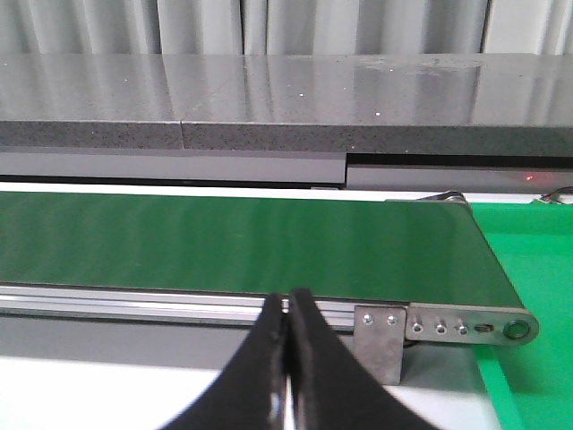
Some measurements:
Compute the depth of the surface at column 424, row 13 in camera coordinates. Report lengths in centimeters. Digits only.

108.3

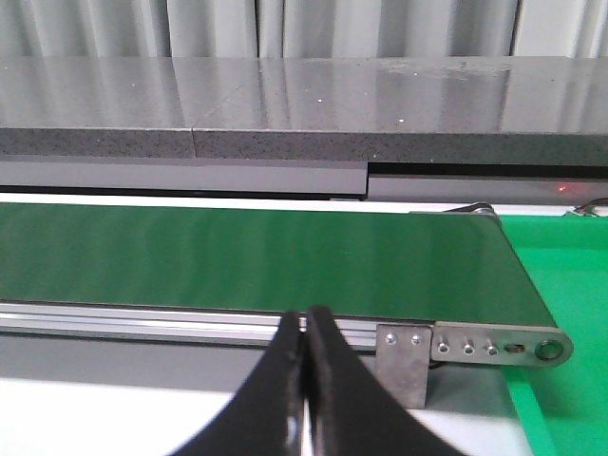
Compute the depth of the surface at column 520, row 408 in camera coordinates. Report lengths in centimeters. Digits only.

28.0

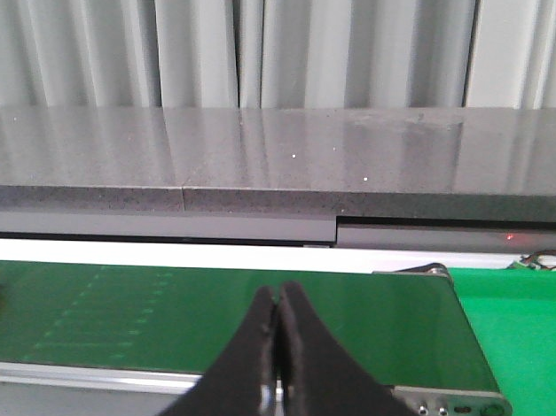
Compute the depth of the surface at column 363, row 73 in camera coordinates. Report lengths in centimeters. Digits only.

117.3

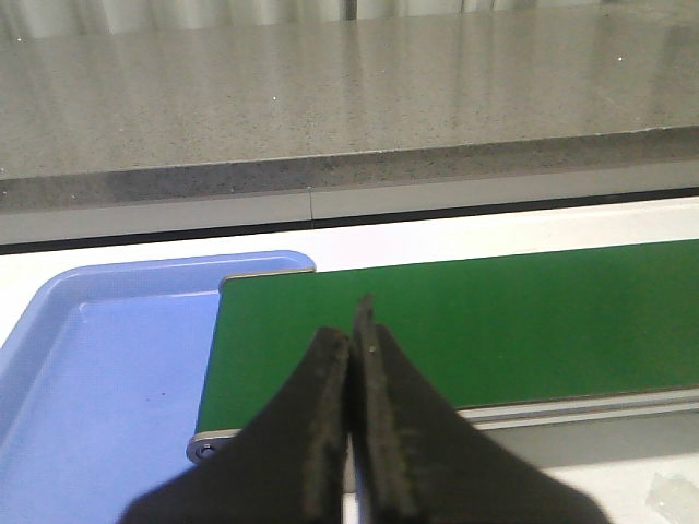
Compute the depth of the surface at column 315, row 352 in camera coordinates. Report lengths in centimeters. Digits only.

10.4

